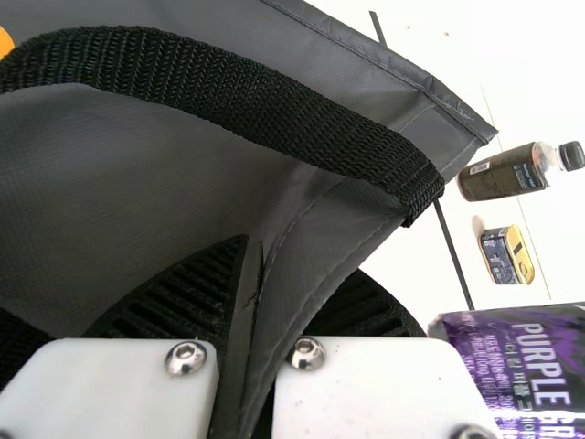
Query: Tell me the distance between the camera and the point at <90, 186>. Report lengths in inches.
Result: 6.2 inches
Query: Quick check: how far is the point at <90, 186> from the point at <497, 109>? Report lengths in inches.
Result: 30.7 inches
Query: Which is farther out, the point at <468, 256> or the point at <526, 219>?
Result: the point at <526, 219>
